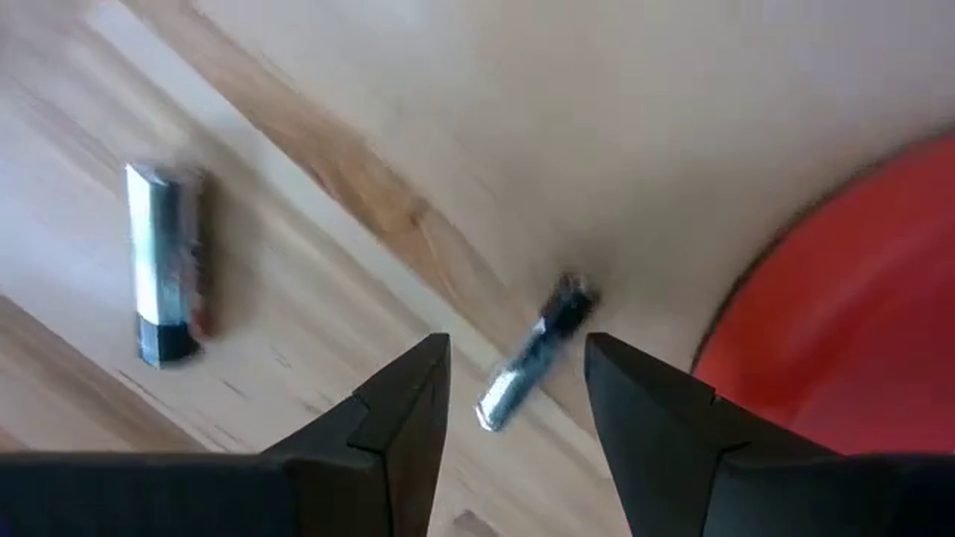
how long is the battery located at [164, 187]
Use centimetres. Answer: It's about 5 centimetres long.
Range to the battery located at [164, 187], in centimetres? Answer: 12 centimetres from the camera.
